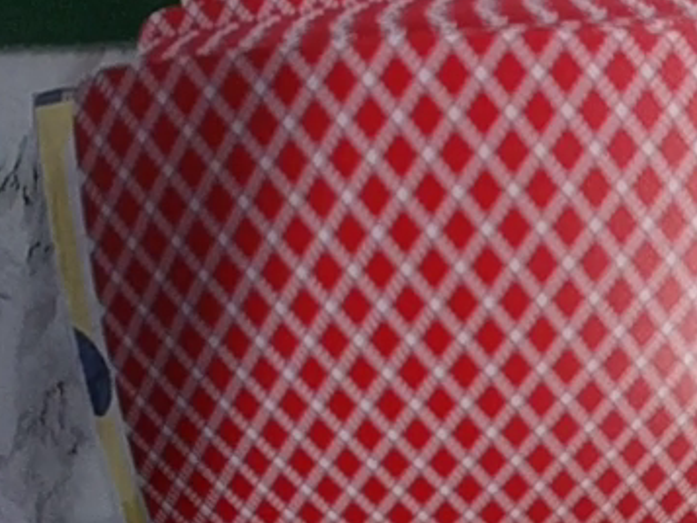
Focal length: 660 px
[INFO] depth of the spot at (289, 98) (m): 0.05
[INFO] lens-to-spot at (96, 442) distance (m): 0.10
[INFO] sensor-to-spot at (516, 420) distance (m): 0.05
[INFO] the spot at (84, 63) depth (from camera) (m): 0.08
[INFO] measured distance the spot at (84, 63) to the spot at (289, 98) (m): 0.05
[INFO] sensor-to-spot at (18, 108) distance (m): 0.09
